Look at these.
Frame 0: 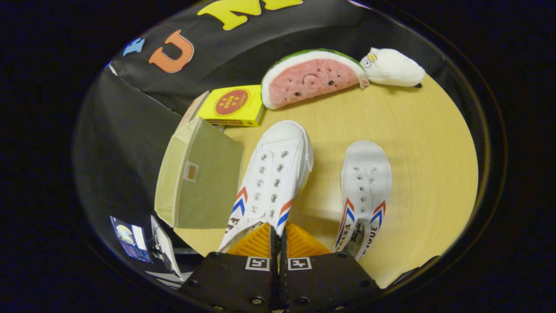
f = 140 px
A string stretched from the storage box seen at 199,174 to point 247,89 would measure 14.0 inches.
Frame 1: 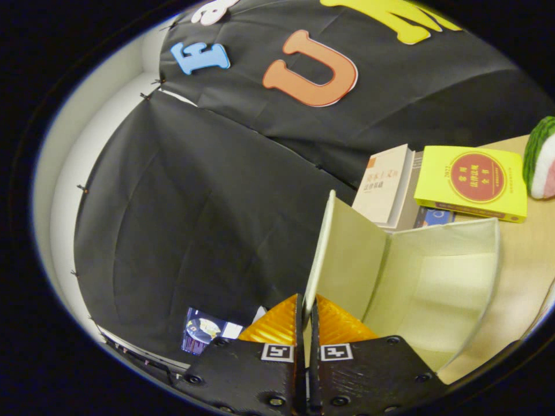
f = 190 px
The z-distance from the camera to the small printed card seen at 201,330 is 25.5 inches.
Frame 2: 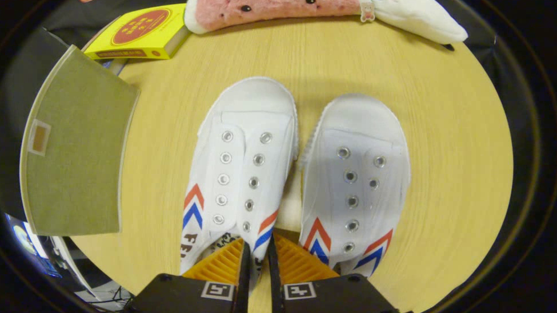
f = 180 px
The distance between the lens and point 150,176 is 7.3 inches.
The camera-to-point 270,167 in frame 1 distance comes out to 32.6 inches.
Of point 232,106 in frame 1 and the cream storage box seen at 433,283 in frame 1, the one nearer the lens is the cream storage box seen at 433,283 in frame 1.
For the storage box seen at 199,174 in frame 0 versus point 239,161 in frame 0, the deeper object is point 239,161 in frame 0.
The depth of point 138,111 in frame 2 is 8.5 inches.
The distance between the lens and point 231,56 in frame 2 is 8.4 inches.
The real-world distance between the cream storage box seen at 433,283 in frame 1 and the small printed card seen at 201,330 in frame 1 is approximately 37.6 inches.
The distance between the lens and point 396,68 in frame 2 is 7.0 inches.
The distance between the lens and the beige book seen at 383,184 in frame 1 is 17.2 inches.
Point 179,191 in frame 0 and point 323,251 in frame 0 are 10.4 inches apart.
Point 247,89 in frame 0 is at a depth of 16.4 inches.
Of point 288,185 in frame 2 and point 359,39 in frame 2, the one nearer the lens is point 288,185 in frame 2.
